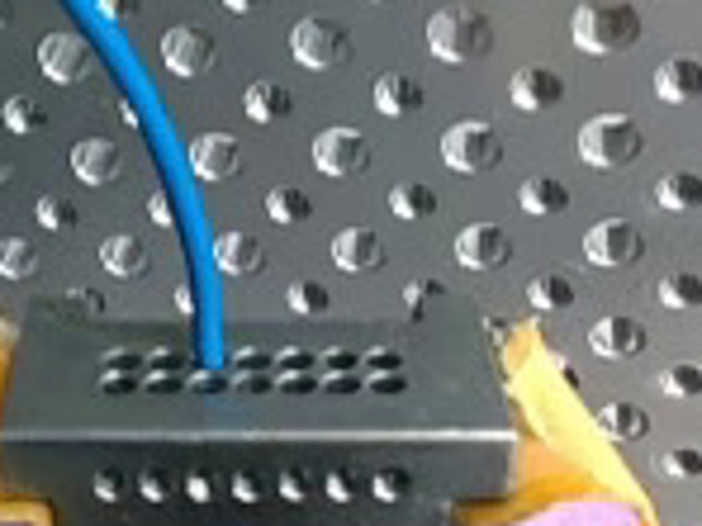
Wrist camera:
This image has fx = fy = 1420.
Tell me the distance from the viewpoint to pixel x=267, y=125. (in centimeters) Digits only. 22.1
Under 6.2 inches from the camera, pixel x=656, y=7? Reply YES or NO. NO
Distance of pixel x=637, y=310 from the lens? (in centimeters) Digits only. 23.8
